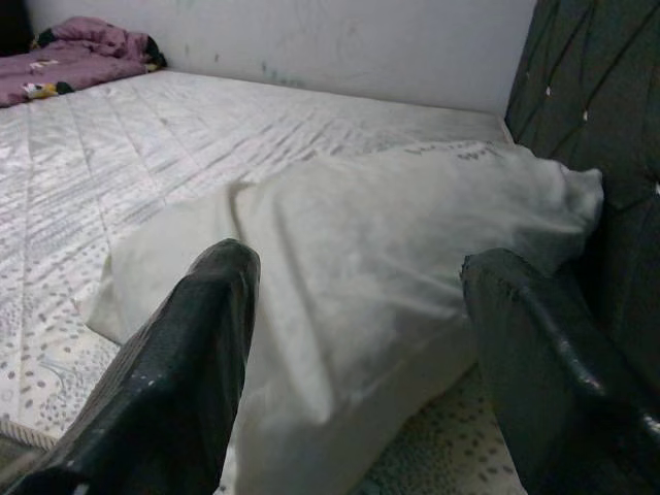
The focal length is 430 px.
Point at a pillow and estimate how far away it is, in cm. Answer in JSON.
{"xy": [363, 239], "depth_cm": 34.3}
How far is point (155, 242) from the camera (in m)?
0.386
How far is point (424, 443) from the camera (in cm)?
35.6
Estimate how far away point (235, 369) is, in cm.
8.0
